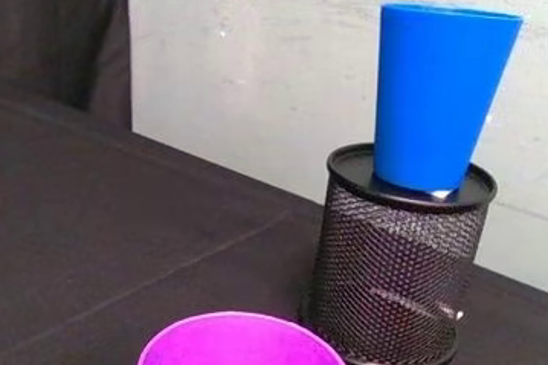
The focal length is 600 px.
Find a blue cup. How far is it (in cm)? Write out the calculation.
Location: (443, 54)
Edges: (433, 190), (452, 8)
Size in pixels = sqrt((452 - 433)^2 + (190 - 8)^2) = 183 px
Real size ≈ 8.4 cm
Distance from the camera = focal length * real size / size in pixels = 600 * 8.4 / 183 = 27.5 cm
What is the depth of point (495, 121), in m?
0.653
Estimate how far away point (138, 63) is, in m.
1.057
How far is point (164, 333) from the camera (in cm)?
18.8
